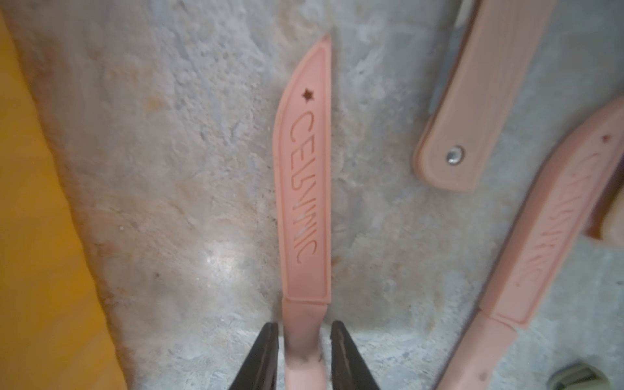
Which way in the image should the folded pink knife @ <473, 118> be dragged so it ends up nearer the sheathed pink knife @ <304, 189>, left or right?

left

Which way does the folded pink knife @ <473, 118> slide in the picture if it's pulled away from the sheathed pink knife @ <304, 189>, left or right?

right

